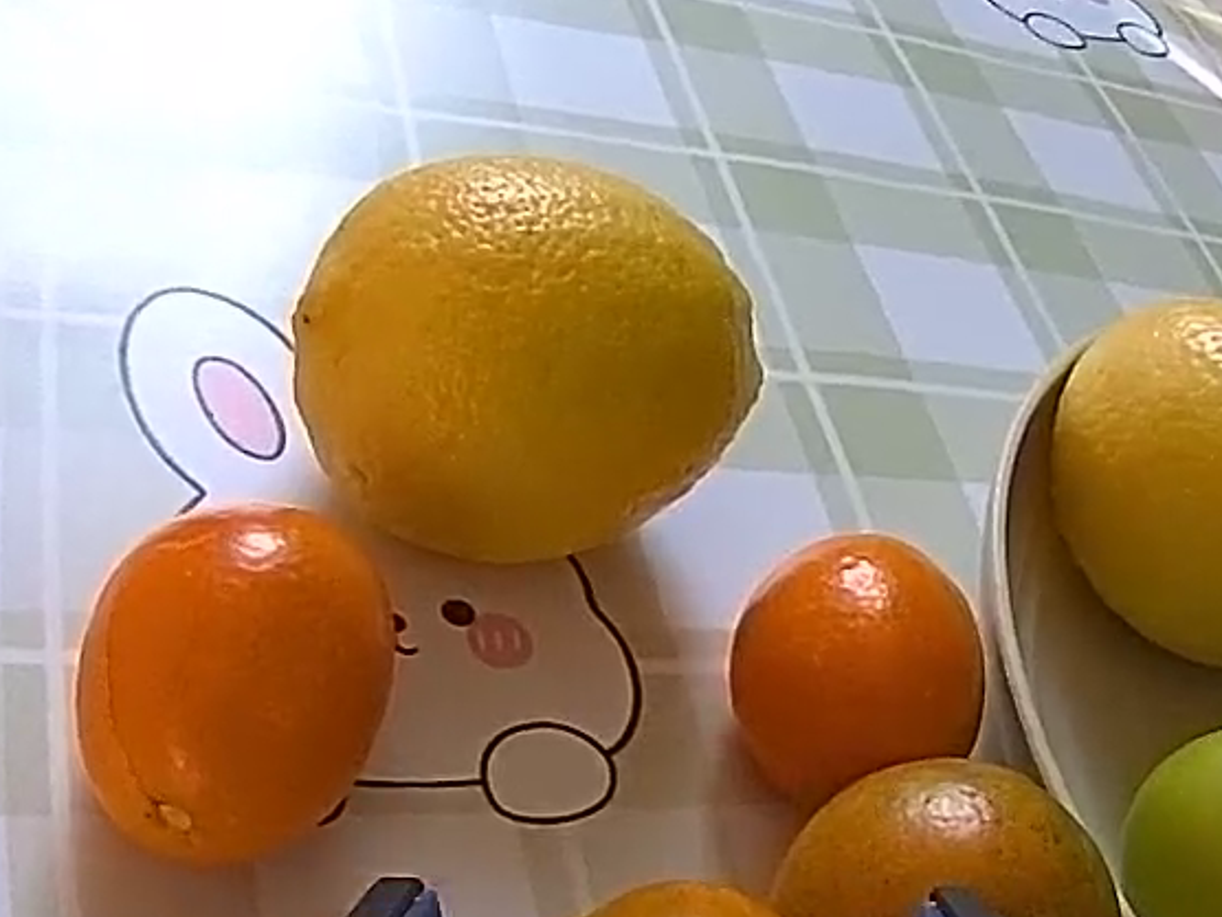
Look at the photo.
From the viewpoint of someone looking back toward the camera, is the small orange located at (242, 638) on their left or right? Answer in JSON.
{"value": "right"}
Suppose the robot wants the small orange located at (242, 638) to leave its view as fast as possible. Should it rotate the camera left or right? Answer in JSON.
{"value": "right"}
